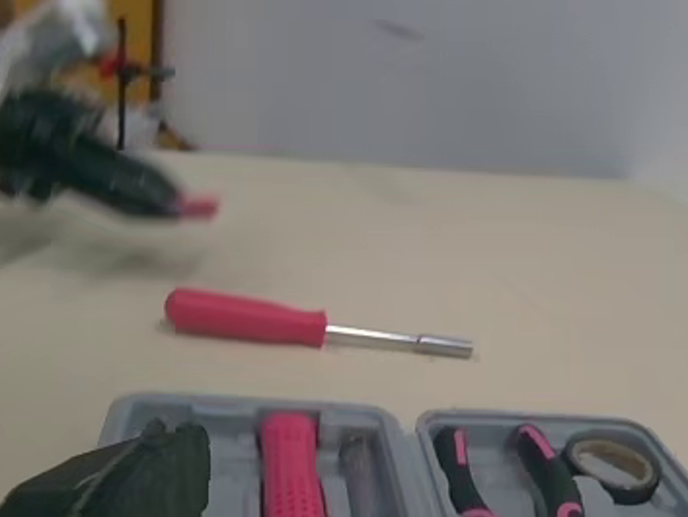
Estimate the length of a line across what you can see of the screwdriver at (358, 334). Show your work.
Physical size ≈ 17.3 cm
Endpoints: (167, 307), (472, 351)
Size in pixels = √((472 − 167)² + (351 − 307)²) = 308 px
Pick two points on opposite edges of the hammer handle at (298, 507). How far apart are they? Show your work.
Physical size ≈ 2.2 cm
Endpoints: (264, 509), (324, 507)
Size in pixels = √((324 − 264)² + (509 − 507)²) = 60 px
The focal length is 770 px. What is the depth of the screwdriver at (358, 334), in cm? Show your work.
Distance = focal length × physical size ÷ size in pixels = 770 × 17.3 ÷ 308 = 43.2 cm
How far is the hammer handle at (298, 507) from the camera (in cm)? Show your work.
Distance = focal length × physical size ÷ size in pixels = 770 × 2.2 ÷ 60 = 28.2 cm
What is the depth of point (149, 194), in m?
0.435
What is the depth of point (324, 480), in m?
0.304
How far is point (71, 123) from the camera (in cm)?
42.6
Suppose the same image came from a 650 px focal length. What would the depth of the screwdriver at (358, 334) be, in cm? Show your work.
Distance = focal length × physical size ÷ size in pixels = 650 × 17.3 ÷ 308 = 36.5 cm
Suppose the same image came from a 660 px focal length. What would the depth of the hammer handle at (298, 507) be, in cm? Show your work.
Distance = focal length × physical size ÷ size in pixels = 660 × 2.2 ÷ 60 = 24.2 cm
